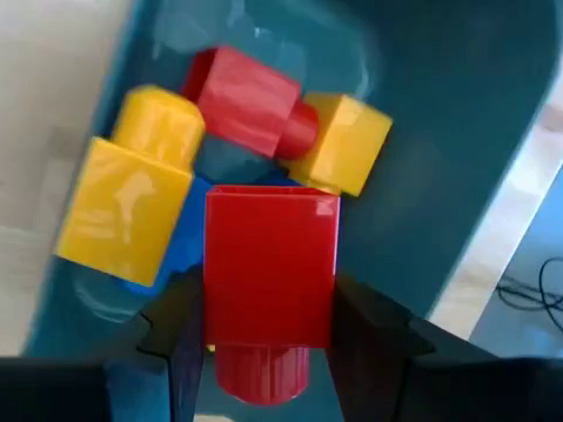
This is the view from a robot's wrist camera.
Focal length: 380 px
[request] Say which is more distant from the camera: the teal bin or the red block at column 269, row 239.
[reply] the teal bin
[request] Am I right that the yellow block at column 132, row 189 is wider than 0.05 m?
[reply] no
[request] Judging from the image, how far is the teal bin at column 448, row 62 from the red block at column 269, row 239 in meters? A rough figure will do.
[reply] roughly 0.13 m
